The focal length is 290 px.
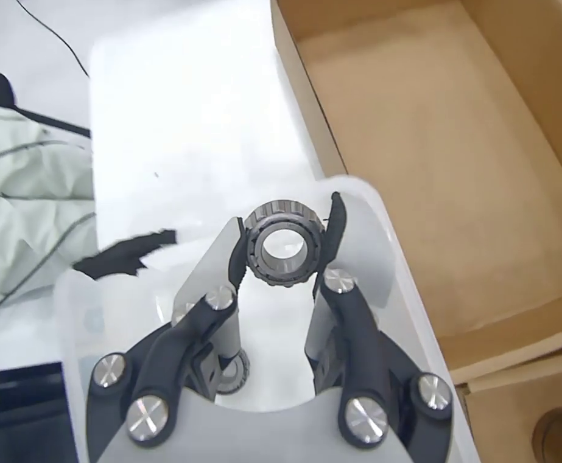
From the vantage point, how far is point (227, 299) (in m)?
0.084

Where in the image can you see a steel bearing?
(285, 250)

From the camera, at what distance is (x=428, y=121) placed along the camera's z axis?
253 mm

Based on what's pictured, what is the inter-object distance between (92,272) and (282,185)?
0.534 feet

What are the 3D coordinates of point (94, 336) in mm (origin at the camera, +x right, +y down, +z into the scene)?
(-117, 66, 178)

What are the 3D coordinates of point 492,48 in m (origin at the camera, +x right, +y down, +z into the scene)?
(0.204, -0.175, 0.261)

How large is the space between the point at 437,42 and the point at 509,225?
18.6 cm

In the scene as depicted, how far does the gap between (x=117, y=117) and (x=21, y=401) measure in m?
0.647

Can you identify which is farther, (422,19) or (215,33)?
(215,33)

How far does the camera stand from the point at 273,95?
0.282 meters

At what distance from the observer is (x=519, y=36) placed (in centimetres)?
23.6

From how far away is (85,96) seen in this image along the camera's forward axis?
95.3 cm

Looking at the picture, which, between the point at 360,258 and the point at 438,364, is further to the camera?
the point at 438,364

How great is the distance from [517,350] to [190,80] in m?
0.346

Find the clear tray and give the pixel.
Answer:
(371, 194)

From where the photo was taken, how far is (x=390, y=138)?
0.830ft

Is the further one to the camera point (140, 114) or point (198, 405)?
point (140, 114)

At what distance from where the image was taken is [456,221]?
0.235 meters

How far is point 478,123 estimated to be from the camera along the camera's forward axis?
0.249 m
